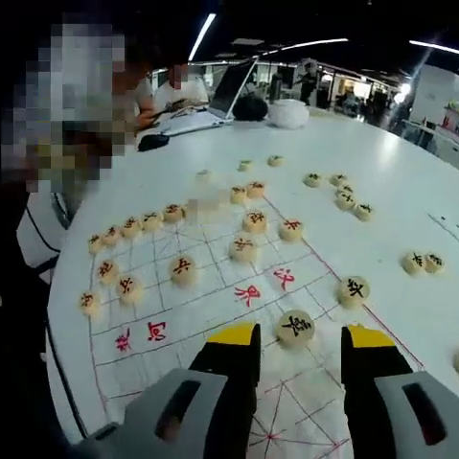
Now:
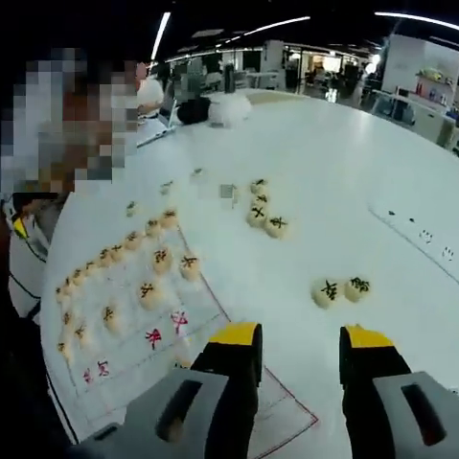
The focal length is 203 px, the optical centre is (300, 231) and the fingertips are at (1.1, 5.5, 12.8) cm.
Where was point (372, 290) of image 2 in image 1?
[443, 267]
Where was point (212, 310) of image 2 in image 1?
[319, 271]
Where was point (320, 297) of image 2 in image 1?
[410, 264]
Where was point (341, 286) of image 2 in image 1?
[424, 259]
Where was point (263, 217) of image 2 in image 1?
[352, 202]
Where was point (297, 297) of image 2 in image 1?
[391, 264]
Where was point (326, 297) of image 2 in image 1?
[416, 265]
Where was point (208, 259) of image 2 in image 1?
[307, 228]
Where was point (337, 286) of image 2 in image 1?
[421, 258]
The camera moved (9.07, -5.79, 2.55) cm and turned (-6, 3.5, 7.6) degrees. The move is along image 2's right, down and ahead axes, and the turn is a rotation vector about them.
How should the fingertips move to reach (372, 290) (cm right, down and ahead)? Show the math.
In image 1: (443, 267)
Lens distortion: large, but it has little effect on this depth
Corrected for the turn = (443, 267) rotated by (6, -3.5, -7.6) degrees = (426, 227)
Shift in y = 227 - 290 = -63 px
Pixels from centre = 227 - 231 = -4 px
Depth = (focal length * move down - pixels from centre * move ahead) / shift = (203 * (-5.79) - (-4) * 2.55) / (-63) = (-1175.37 - (-10.2)) / (-63) = -1165.17 / (-63) = 18.5 cm
Right of the camera ~ 7.1 cm
Down from the camera ~ 5.9 cm
Offset = (right, down, depth) - fingertips = (7.1, 5.9, 18.5) - (1.1, 5.5, 12.8) = (6.0, 0.4, 5.7) cm
Would closing now pinch that exact spot? no
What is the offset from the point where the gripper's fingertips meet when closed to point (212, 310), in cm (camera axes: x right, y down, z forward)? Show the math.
In image 1: (319, 271)
Lens distortion: too large to triangulate
Depth ~ 16.1 cm
Right of the camera ~ -8.0 cm
Down from the camera ~ 7.2 cm
Offset = (right, down, depth) - fingertips = (-8.0, 7.2, 16.1) - (1.1, 5.5, 12.8) = (-9.1, 1.7, 3.3) cm
Would closing now pinch that exact spot? no
